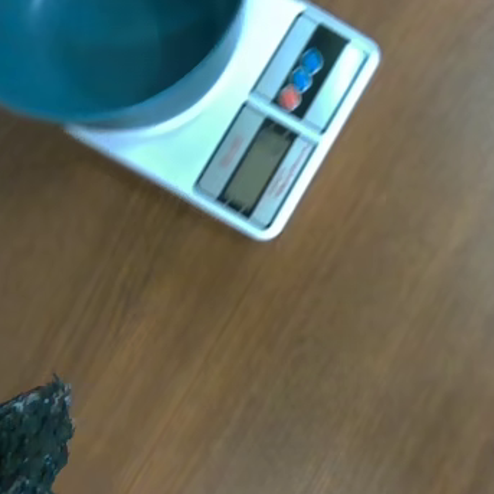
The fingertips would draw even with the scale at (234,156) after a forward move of 23.0 centimeters.
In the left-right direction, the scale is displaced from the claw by 3.9 centimeters left.
